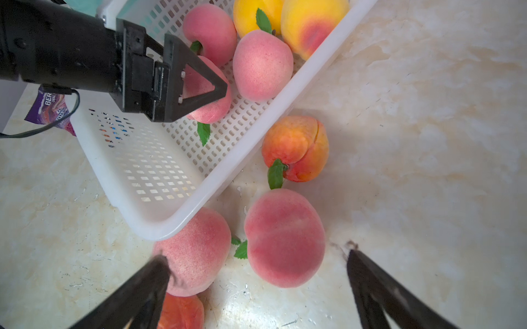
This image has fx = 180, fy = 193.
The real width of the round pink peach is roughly 7.1 cm.
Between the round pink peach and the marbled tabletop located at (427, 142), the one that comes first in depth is the round pink peach.
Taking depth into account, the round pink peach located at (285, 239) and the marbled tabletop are 19.7 cm apart.
